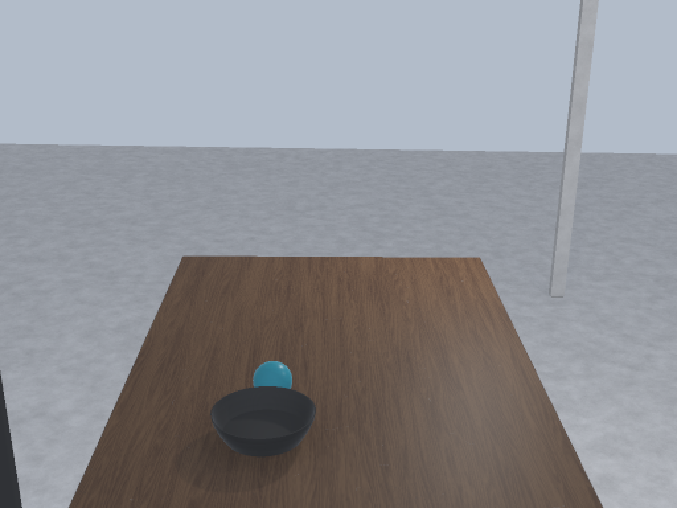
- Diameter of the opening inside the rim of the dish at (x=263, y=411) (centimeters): 11
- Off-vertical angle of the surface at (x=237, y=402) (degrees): 23
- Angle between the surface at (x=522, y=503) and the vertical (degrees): 90
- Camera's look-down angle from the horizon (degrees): 20
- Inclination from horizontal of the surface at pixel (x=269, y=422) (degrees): 0
